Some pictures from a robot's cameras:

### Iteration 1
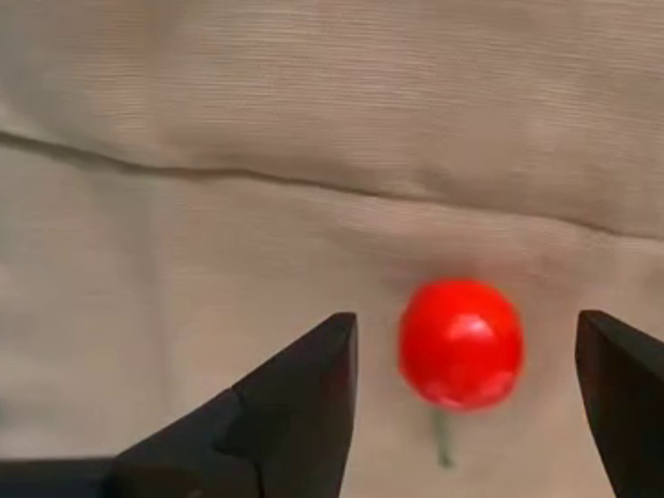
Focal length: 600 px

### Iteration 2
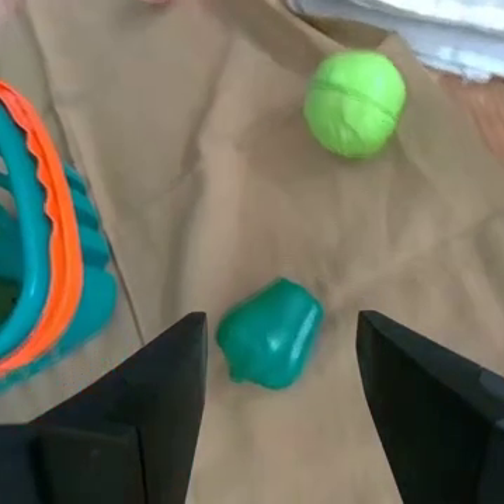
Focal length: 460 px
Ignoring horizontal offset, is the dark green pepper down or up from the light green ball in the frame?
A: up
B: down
B
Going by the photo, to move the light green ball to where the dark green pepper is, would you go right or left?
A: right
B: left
B
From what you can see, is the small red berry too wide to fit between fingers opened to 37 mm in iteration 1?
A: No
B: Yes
A
